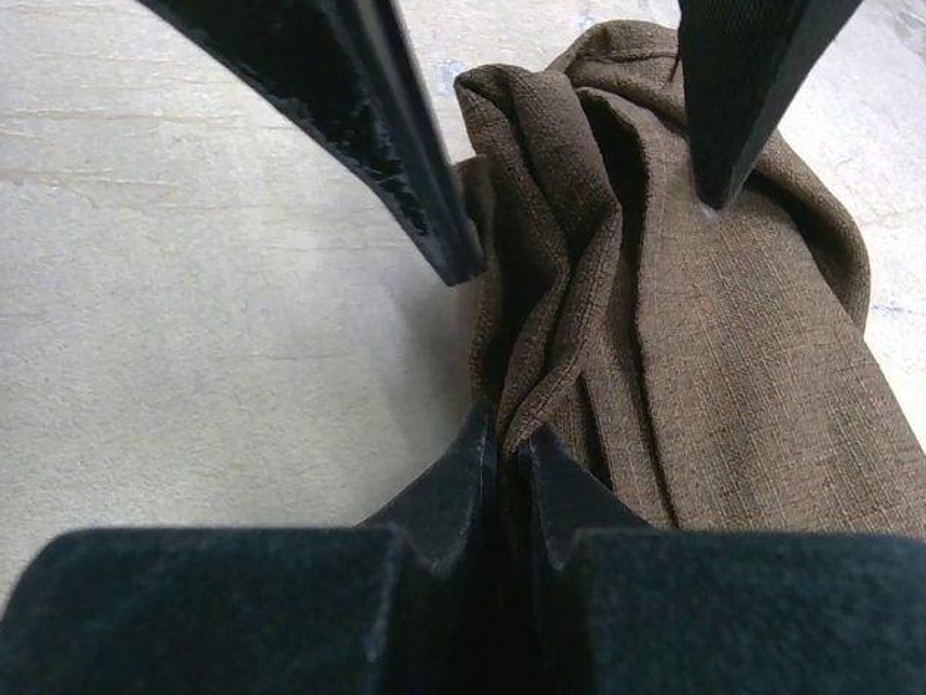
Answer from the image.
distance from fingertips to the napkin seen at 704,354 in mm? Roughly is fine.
53
